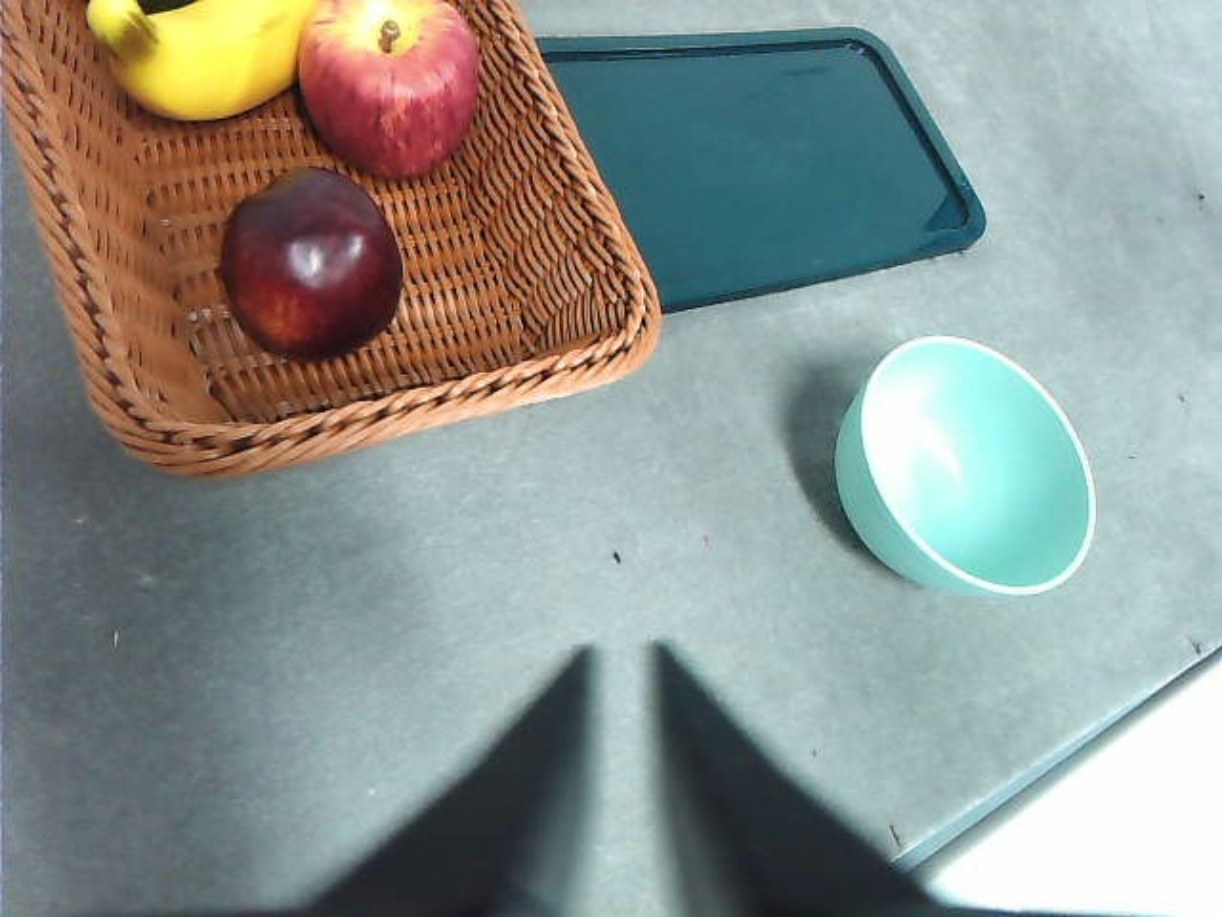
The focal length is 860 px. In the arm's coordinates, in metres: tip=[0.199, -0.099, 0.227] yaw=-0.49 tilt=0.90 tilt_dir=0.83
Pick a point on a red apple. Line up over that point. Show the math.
Red apple: at (388, 67)
Spot straight below the gripper: (448, 826)
Offset right in the picture ~ -0.056 m
Offset up in the picture ~ 0.250 m
Picture right, in the arm's axes = (cos(yaw), sin(yaw)) = (cos(-0.49), sin(-0.49)) = (0.882, -0.471)
Picture up, in the arm's axes = (-sin(yaw), cos(yaw)) = (0.471, 0.882)
Move = offset right * picture right + offset up * picture up = -0.056 * (0.882, -0.471) + 0.250 * (0.471, 0.882) = (0.068, 0.247) m
Target = tip + move = (0.199, -0.099) + (0.068, 0.247) = (0.267, 0.148) m
Length of the move = sqrt(0.068**2 + 0.247**2) = 0.256 m
Already lined up (within 0.02 m)? 0.256 >= 0.02, so no
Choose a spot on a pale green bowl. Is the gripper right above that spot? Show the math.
Pale green bowl: at (965, 486)
Spot straight below the gripper: (448, 826)
Offset right in the picture ~ 0.242 m
Offset up in the picture ~ 0.164 m
Picture right, in the arm's axes = (cos(yaw), sin(yaw)) = (cos(-0.49), sin(-0.49)) = (0.882, -0.471)
Picture up, in the arm's axes = (-sin(yaw), cos(yaw)) = (0.471, 0.882)
Move = offset right * picture right + offset up * picture up = 0.242 * (0.882, -0.471) + 0.164 * (0.471, 0.882) = (0.291, 0.031) m
Target = tip + move = (0.199, -0.099) + (0.291, 0.031) = (0.490, -0.068) m
Length of the move = sqrt(0.291**2 + 0.031**2) = 0.293 m
Lined up (within 0.02 m)? 0.293 >= 0.02, so no
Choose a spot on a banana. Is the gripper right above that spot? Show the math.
Banana: at (205, 58)
Spot straight below the gripper: (448, 826)
Offset right in the picture ~ -0.120 m
Offset up in the picture ~ 0.246 m
Picture right, in the arm's axes = (cos(yaw), sin(yaw)) = (cos(-0.49), sin(-0.49)) = (0.882, -0.471)
Picture up, in the arm's axes = (-sin(yaw), cos(yaw)) = (0.471, 0.882)
Move = offset right * picture right + offset up * picture up = -0.120 * (0.882, -0.471) + 0.246 * (0.471, 0.882) = (0.010, 0.273) m
Target = tip + move = (0.199, -0.099) + (0.010, 0.273) = (0.209, 0.174) m
Length of the move = sqrt(0.010**2 + 0.273**2) = 0.273 m
Lined up (within 0.02 m)? 0.273 >= 0.02, so no
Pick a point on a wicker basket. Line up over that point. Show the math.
Wicker basket: at (527, 304)
Spot straight below the gripper: (448, 826)
Offset right in the picture ~ 0.012 m
Offset up in the picture ~ 0.207 m
Picture right, in the arm's axes = (cos(yaw), sin(yaw)) = (cos(-0.49), sin(-0.49)) = (0.882, -0.471)
Picture up, in the arm's axes = (-sin(yaw), cos(yaw)) = (0.471, 0.882)
Move = offset right * picture right + offset up * picture up = 0.012 * (0.882, -0.471) + 0.207 * (0.471, 0.882) = (0.108, 0.177) m
Target = tip + move = (0.199, -0.099) + (0.108, 0.177) = (0.307, 0.078) m
Length of the move = sqrt(0.108**2 + 0.177**2) = 0.207 m
Already lined up (within 0.02 m)? 0.207 >= 0.02, so no
